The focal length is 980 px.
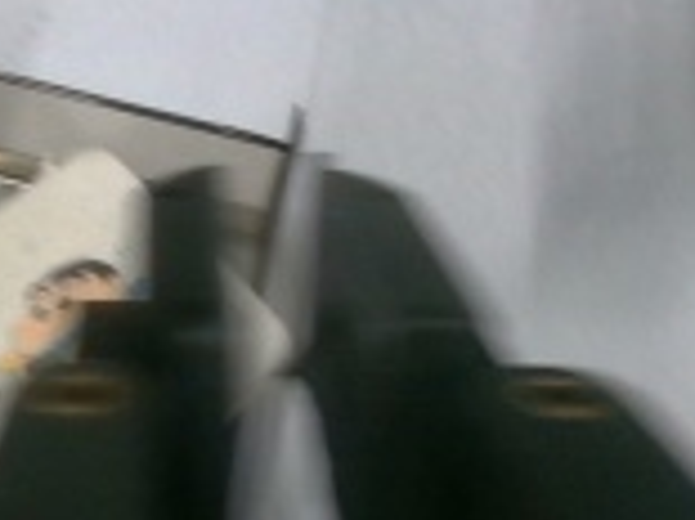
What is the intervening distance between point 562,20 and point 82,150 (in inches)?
4.41

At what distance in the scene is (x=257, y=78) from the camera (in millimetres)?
196

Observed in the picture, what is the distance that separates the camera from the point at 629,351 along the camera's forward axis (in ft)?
0.595

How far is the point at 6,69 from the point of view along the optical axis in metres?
0.186

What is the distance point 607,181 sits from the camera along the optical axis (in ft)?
0.654

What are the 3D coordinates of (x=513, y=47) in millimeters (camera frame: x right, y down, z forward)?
(33, -43, 212)

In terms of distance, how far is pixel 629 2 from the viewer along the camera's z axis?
224 mm

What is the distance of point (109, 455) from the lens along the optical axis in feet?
0.236

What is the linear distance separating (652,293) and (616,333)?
12 millimetres

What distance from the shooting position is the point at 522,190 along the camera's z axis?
0.195m

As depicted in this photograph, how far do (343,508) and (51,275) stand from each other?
6.5 centimetres

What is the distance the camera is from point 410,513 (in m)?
0.087

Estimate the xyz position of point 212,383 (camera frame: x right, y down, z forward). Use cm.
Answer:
(-1.2, 1.1, 8.6)

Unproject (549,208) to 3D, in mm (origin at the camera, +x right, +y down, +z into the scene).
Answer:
(37, -9, 194)

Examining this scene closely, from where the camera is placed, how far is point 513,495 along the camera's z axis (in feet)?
0.239

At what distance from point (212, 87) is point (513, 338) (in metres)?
0.075
